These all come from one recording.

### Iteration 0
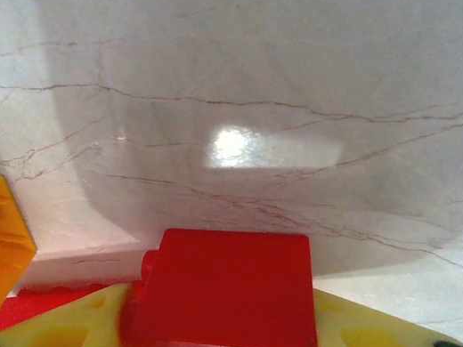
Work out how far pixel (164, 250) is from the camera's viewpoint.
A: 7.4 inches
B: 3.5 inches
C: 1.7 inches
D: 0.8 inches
B
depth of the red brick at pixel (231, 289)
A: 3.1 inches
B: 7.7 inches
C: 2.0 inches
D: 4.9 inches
A
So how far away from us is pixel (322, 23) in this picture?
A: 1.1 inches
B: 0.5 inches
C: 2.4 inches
C
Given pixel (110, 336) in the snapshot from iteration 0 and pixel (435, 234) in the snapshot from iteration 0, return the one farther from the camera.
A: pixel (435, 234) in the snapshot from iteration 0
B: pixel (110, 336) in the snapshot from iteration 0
A

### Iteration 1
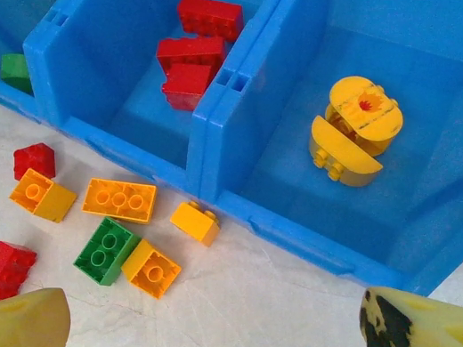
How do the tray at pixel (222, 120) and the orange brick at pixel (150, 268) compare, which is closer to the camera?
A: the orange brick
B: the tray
B
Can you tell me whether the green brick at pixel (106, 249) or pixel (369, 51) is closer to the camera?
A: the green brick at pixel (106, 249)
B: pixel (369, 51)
A
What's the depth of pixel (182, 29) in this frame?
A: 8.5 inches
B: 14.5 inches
B
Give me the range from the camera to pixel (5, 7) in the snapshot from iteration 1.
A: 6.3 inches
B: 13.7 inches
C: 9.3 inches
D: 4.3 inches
B
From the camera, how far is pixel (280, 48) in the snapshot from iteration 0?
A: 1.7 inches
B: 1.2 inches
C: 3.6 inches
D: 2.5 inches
D
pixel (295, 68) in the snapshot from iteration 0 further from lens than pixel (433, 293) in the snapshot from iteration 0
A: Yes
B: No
B
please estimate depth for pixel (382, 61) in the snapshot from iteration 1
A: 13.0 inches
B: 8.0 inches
A
